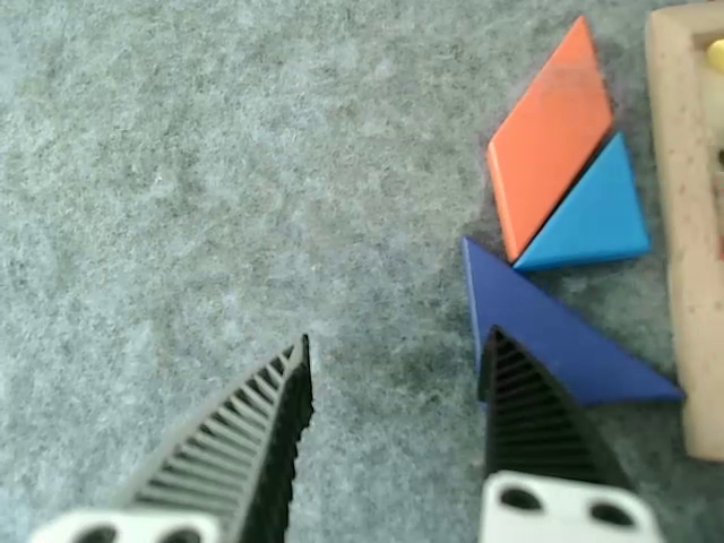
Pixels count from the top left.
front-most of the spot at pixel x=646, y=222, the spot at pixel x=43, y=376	The spot at pixel x=646, y=222
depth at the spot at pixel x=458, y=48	0.166 meters
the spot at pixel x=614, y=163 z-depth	0.138 meters
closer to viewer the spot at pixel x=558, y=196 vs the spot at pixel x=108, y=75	The spot at pixel x=558, y=196
